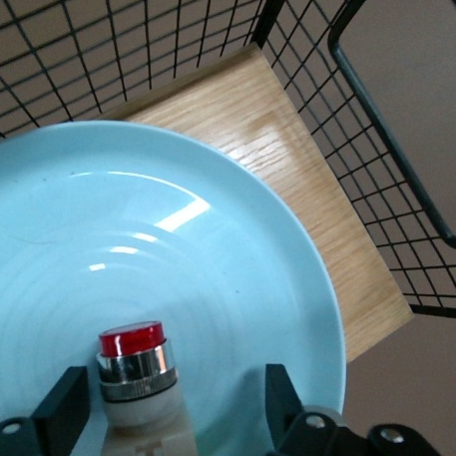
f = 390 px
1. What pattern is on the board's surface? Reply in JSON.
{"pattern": "wood grain"}
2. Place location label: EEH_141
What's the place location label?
EEH_141
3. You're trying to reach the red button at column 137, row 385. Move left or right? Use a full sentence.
To reach the red button at column 137, row 385, the hand has to go left.
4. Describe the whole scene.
A glossy light blue plate fills much of the left side, resting over a pale wooden board. Black wire mesh runs along the top and right, against a brownish-grey background. At the bottom are two black gripper jaws and a part with a red cap and a silver collar.
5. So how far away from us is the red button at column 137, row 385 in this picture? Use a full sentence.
The red button at column 137, row 385 has a depth from the camera of 0.133 m.
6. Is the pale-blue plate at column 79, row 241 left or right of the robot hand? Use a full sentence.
Relative to my fingers, the pale-blue plate at column 79, row 241 is on my left.
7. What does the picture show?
A shiny light blue plate lies over a light wooden board beside a black wire mesh basket, with black gripper jaws and a red-topped part at the bottom.
